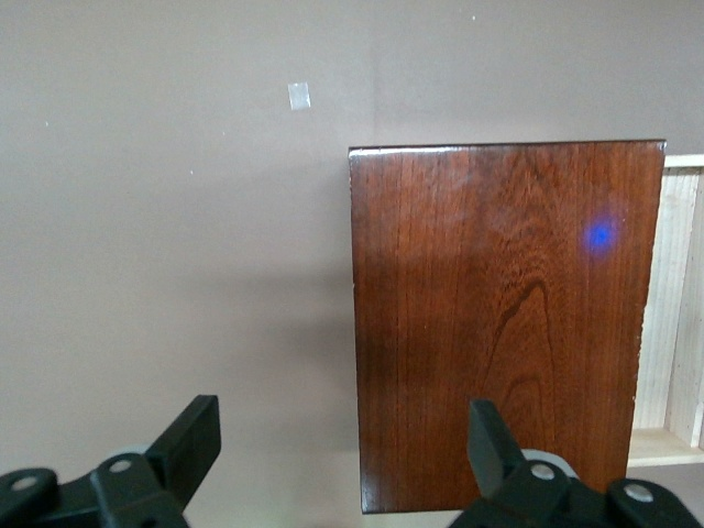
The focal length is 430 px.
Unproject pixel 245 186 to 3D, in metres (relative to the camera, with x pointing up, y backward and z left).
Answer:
(0.106, -0.547, 0.141)

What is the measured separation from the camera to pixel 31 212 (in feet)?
1.80

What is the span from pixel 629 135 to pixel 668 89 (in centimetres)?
6.9

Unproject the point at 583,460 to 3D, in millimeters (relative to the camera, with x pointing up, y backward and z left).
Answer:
(-183, -404, -218)

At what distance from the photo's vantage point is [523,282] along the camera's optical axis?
363 millimetres

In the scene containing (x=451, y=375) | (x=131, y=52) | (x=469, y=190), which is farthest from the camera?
(x=131, y=52)

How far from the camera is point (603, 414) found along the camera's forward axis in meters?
0.39

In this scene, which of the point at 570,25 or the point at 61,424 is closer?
the point at 570,25

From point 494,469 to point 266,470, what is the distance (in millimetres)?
597

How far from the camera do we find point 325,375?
1.981 feet

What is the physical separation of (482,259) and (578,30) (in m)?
0.36

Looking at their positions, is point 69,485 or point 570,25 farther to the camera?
point 570,25

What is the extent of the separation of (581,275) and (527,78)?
291mm

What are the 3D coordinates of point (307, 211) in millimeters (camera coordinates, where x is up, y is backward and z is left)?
(74, -556, 62)

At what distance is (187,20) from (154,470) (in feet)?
1.78

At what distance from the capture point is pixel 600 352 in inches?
14.93

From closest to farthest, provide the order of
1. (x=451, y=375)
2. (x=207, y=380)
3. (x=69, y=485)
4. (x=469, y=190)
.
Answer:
(x=69, y=485) < (x=469, y=190) < (x=451, y=375) < (x=207, y=380)

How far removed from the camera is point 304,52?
0.52 meters

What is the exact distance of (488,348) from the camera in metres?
0.38

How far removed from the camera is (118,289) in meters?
0.57

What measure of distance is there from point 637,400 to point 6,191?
82.0 centimetres

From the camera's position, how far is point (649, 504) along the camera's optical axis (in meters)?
0.09

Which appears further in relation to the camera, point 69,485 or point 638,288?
point 638,288
